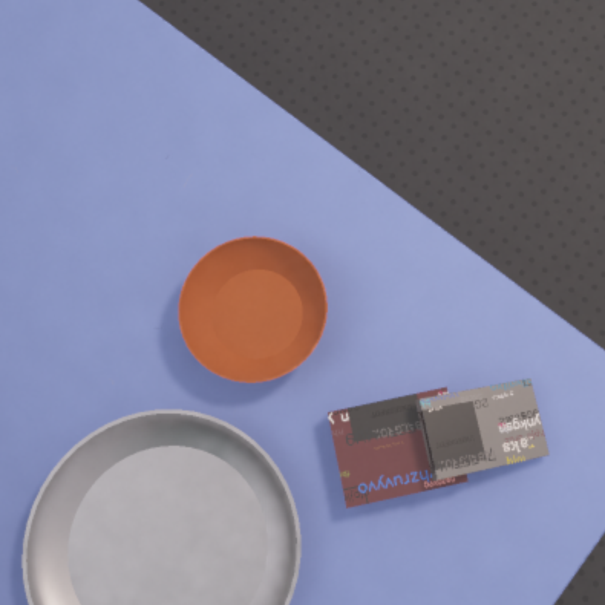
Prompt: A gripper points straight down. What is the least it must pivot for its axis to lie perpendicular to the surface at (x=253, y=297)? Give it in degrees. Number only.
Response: 0

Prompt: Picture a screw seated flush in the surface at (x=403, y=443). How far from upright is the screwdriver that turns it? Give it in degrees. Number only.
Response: 0

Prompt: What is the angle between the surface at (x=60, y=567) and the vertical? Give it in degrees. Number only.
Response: 67

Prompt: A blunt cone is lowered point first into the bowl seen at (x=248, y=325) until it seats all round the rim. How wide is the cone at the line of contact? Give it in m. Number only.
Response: 0.125

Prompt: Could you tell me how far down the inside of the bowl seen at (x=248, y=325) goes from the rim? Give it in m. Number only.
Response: 0.026

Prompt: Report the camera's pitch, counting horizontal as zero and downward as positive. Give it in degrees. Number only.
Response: 78

